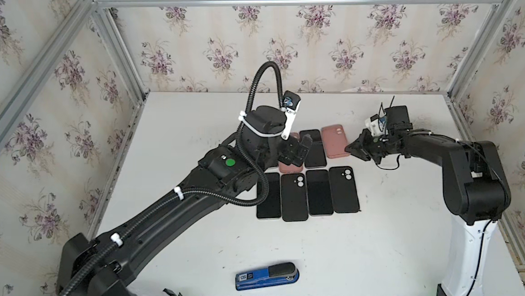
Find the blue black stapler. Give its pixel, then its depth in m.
(276, 273), 0.783 m
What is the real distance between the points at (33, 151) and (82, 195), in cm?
23.1
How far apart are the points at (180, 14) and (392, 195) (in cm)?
87.2
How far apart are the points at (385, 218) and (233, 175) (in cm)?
59.3
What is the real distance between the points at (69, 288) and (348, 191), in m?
0.737
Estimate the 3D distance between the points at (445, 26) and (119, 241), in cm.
110.7
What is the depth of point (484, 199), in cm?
57.7
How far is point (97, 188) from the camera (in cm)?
99.9
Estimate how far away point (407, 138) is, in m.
0.789
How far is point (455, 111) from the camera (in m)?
1.257
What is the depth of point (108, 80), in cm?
107.4
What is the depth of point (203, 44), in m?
1.146
